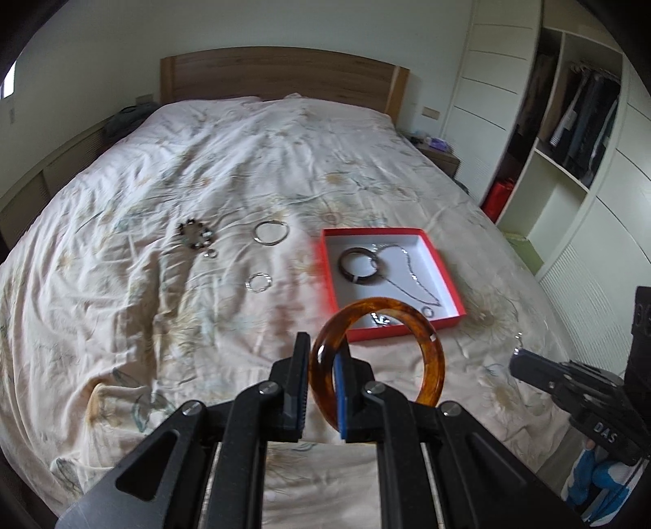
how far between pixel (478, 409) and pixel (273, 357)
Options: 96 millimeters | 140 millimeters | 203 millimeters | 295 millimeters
295 millimeters

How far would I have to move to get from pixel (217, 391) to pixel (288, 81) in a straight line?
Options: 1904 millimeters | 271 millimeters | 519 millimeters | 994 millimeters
1904 millimeters

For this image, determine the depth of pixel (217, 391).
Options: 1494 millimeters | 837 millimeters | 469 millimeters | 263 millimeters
263 millimeters

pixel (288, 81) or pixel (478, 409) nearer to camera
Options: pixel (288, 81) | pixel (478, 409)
pixel (478, 409)

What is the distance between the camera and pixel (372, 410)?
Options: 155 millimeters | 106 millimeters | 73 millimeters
73 millimeters

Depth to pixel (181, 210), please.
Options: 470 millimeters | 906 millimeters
470 millimeters

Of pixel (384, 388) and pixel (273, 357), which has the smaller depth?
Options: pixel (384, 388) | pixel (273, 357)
pixel (384, 388)

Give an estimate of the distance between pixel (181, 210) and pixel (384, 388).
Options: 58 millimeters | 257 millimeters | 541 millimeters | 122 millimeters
541 millimeters

